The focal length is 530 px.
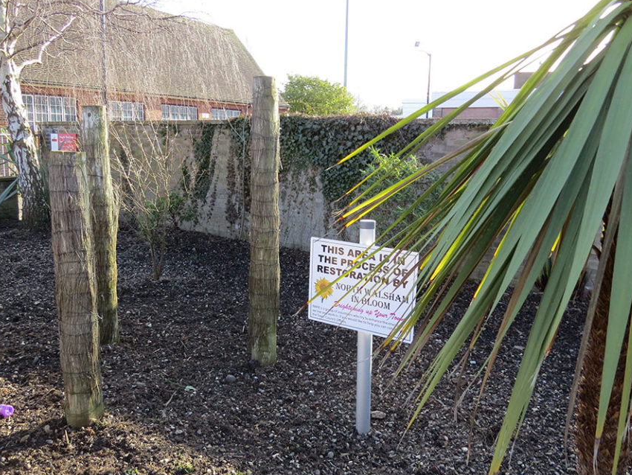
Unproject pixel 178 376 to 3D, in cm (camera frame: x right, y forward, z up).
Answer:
(-93, 357, -93)

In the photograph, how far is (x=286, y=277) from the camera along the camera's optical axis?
5.91 m

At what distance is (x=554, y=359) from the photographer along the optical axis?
3.99m

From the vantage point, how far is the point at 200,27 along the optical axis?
915 cm

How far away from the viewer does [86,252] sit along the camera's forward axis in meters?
2.84

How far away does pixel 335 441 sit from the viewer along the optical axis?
2.90m

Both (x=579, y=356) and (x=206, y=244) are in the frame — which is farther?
(x=206, y=244)

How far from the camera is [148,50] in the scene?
8.81m

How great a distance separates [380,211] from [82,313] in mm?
3370

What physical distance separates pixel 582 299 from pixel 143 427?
395cm

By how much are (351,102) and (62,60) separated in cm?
1220

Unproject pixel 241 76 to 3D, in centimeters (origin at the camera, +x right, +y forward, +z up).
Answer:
(-130, 912, 279)

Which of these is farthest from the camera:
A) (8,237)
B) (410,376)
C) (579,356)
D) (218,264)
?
(8,237)

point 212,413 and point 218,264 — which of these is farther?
point 218,264

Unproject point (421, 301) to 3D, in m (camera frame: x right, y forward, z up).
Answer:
(0.29, 1.46, -0.17)

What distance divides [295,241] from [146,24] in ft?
16.0

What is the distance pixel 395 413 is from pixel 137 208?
12.7ft

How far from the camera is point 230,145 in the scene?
25.0 ft

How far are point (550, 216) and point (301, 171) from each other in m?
5.77

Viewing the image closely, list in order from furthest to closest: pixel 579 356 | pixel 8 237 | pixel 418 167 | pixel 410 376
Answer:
1. pixel 8 237
2. pixel 418 167
3. pixel 410 376
4. pixel 579 356

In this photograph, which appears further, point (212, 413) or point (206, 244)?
point (206, 244)

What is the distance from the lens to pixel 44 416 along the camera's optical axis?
298 centimetres

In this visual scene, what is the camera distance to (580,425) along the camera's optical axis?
1.62 m
